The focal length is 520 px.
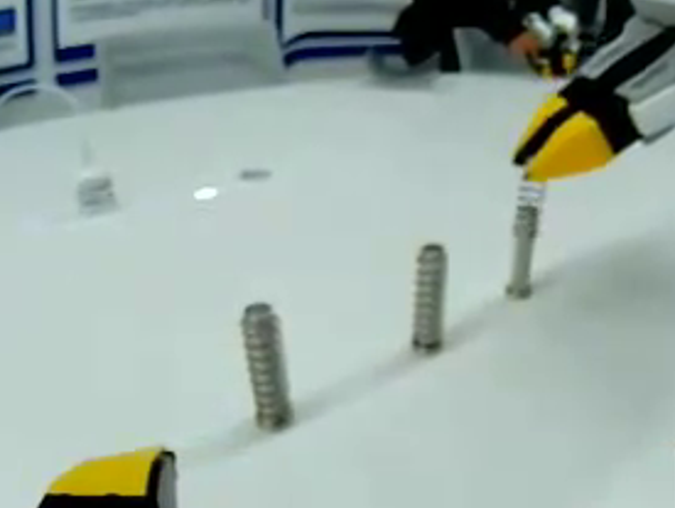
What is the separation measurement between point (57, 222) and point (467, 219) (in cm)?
36.5

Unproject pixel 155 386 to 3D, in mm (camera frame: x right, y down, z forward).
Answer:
(-91, 66, 241)

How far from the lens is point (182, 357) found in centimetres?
26.3

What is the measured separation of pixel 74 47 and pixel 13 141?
130.3 centimetres

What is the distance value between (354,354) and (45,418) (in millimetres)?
162

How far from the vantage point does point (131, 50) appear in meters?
0.973

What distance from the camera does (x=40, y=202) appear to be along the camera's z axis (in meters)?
0.471

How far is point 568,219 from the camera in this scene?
417 millimetres

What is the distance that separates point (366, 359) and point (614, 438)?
12.7 centimetres

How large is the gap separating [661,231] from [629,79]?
194 mm

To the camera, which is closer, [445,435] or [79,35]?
[445,435]

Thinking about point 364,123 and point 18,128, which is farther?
point 18,128

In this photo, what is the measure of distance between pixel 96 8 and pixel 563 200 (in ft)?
6.485

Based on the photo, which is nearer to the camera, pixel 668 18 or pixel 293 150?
pixel 668 18

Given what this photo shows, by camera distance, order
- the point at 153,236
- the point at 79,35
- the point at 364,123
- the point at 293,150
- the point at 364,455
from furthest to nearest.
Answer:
the point at 79,35, the point at 364,123, the point at 293,150, the point at 153,236, the point at 364,455

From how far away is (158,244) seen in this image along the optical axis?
38.5 centimetres

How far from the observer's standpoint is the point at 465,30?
145.0 centimetres

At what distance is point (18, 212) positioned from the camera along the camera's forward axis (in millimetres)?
450

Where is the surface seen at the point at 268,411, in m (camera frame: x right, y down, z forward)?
(-0.031, 0.067, 0.216)

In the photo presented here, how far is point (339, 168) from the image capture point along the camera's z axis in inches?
21.65

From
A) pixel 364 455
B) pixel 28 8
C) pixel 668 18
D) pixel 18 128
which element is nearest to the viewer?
pixel 364 455

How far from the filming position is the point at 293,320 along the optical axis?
29.6 cm

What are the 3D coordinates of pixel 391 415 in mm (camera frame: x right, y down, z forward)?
(22, 72, 224)
